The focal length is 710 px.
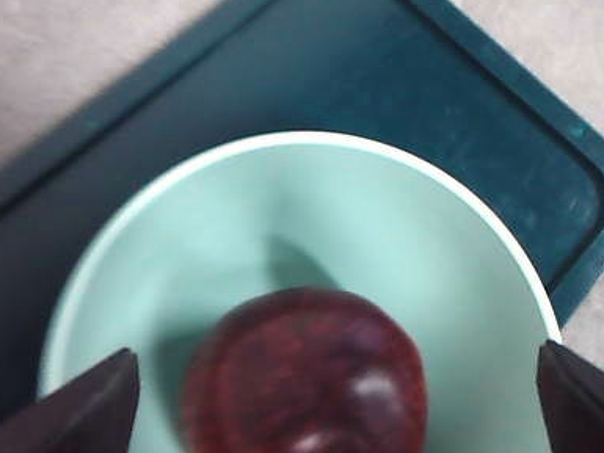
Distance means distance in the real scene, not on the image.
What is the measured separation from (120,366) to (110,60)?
15.8 cm

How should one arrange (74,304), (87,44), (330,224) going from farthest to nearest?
(87,44) → (330,224) → (74,304)

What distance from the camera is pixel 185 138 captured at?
0.240 meters

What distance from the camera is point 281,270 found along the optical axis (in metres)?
0.230

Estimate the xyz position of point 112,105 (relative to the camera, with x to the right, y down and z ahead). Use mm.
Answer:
(-63, -40, 238)

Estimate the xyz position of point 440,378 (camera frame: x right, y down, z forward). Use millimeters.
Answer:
(41, 45, 211)

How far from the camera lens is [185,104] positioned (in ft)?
0.798

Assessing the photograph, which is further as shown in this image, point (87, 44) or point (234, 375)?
point (87, 44)

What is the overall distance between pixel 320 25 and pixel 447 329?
122 millimetres

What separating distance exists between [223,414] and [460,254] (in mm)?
77

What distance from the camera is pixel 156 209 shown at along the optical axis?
182 mm

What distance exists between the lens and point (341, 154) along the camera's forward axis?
0.193 meters

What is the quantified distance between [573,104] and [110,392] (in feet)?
0.728

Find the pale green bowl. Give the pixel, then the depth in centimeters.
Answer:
(455, 224), 19.4 centimeters

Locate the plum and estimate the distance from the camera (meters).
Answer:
(306, 413), 0.163 meters

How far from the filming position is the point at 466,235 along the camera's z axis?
19.3 cm

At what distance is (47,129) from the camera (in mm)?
237

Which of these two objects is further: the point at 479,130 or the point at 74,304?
the point at 479,130

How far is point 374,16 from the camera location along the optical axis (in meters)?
0.265
